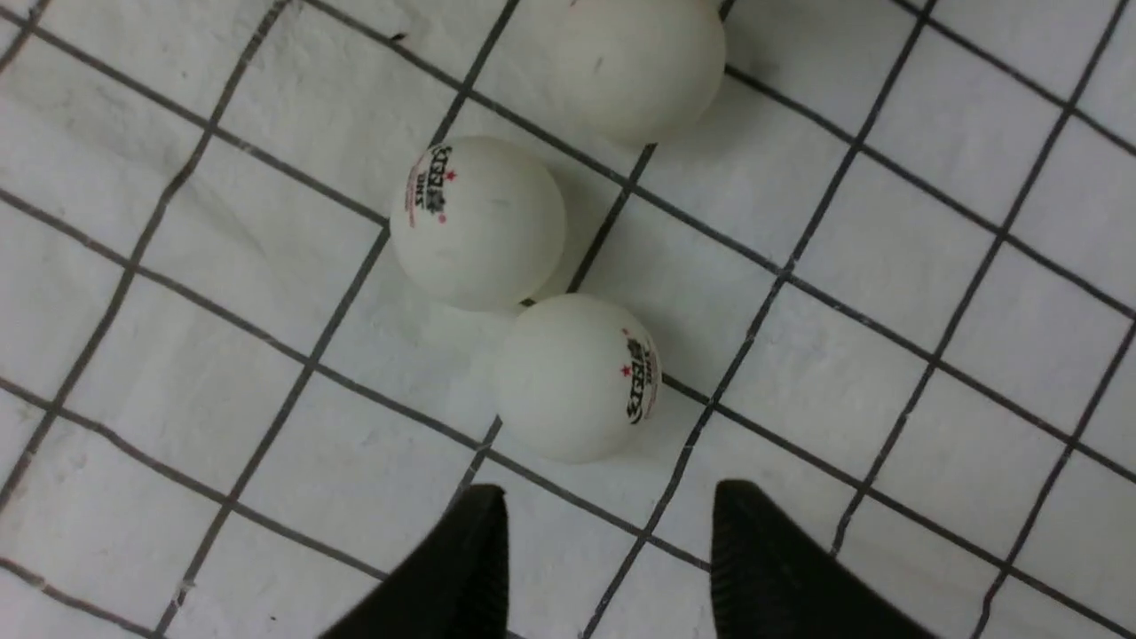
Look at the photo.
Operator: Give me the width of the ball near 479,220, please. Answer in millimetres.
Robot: 36 millimetres
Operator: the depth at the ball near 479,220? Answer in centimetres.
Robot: 16.7 centimetres
